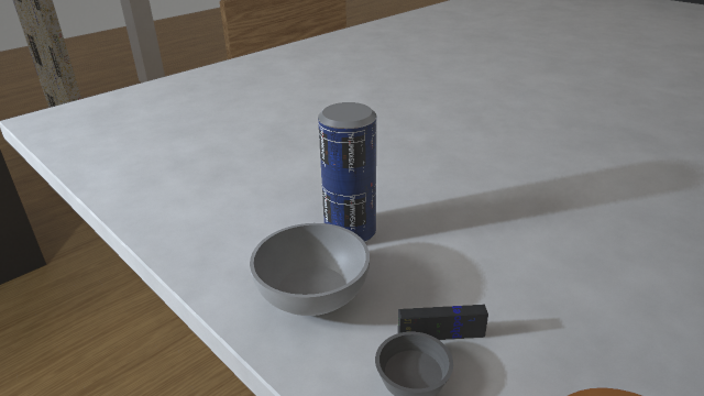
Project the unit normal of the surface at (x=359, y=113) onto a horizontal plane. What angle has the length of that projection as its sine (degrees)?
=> approximately 1 degree
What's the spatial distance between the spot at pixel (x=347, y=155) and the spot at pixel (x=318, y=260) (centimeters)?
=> approximately 10.1 cm
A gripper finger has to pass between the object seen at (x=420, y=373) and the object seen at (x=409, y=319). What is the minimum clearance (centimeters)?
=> approximately 0.5 cm
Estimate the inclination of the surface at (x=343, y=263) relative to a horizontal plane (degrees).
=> approximately 49 degrees
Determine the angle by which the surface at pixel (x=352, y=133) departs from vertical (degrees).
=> approximately 1 degree
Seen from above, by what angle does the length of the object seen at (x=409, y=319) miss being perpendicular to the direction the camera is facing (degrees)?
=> approximately 3 degrees
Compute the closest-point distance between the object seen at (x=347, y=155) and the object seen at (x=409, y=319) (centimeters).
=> approximately 11.9 cm
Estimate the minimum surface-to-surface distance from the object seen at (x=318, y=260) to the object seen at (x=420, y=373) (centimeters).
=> approximately 4.5 cm
